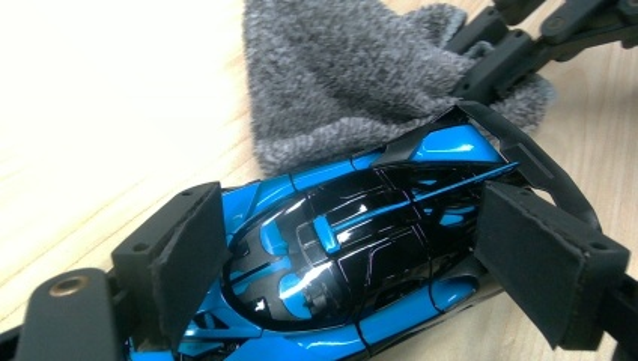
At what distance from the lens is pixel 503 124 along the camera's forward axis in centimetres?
12.6

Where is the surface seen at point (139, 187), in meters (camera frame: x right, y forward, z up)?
(-0.077, 0.139, -0.003)

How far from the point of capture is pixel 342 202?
10.1 centimetres

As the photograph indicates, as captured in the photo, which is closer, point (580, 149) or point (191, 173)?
point (191, 173)

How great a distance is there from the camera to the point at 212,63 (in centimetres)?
18.8

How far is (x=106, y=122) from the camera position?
6.22 inches

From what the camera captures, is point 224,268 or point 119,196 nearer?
point 224,268

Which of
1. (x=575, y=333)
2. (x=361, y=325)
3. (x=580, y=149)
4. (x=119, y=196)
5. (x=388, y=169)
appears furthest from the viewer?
(x=580, y=149)

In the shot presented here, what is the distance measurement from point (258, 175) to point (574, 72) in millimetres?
212

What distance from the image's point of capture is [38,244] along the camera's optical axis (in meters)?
0.12

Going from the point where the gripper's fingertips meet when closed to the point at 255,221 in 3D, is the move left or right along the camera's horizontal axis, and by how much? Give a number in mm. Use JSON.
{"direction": "left", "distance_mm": 31}

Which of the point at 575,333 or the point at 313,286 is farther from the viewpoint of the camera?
the point at 313,286

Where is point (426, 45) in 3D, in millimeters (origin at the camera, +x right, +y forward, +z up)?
(44, 133, 55)

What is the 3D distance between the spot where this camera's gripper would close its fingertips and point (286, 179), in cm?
2.3

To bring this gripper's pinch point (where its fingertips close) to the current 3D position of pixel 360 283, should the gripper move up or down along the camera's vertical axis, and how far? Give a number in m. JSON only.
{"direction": "down", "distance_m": 0.021}

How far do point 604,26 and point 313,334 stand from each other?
145 mm

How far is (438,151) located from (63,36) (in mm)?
222

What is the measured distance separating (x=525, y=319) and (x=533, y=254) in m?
0.07

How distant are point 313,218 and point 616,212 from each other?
145 millimetres

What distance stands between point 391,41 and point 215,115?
92 millimetres

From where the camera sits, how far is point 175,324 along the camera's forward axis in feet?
0.20

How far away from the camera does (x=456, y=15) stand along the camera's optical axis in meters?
0.15

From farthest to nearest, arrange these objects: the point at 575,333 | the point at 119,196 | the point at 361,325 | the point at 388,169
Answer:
the point at 119,196
the point at 388,169
the point at 361,325
the point at 575,333

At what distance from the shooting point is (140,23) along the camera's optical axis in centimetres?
20.6

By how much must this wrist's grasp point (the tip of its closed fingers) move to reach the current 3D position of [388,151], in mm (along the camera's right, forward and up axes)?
(16, 8, 18)

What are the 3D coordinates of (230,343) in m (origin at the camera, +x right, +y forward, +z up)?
(-0.024, 0.088, -0.044)

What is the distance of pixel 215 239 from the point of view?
0.274ft
